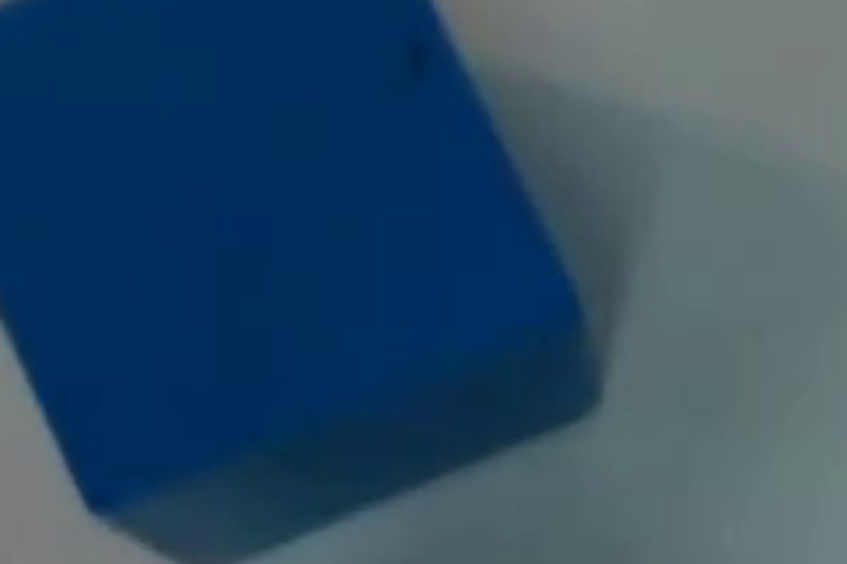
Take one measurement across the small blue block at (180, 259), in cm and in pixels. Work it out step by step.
Real size ≈ 2.8 cm
Opposite edges: (12, 337), (488, 117)
Size in pixels = √((488 - 12)² + (337 - 117)²) = 524 px
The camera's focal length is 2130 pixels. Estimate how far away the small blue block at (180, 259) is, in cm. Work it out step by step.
Depth = focal length · real size / size in pixels = 2130 · 2.8 / 524 = 11.4 cm
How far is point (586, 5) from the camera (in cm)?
14.4
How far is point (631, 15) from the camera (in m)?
0.144
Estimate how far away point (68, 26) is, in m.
0.114
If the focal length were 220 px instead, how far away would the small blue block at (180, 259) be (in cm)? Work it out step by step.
Depth = focal length · real size / size in pixels = 220 · 2.8 / 524 = 1.2 cm
